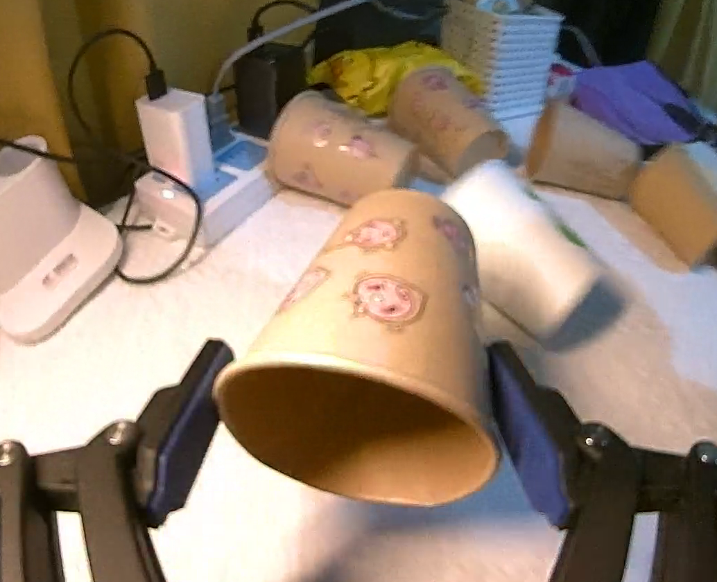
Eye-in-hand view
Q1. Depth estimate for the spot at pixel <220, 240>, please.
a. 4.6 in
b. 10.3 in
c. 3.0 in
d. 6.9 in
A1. b

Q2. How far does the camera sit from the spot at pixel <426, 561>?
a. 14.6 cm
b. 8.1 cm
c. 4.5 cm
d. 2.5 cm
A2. a

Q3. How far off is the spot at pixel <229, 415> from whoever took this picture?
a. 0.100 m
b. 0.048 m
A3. a

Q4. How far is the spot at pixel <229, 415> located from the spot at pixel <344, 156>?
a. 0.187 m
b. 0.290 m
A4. a

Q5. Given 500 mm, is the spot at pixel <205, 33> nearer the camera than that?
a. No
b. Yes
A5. b

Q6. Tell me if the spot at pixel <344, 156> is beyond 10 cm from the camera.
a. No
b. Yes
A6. b

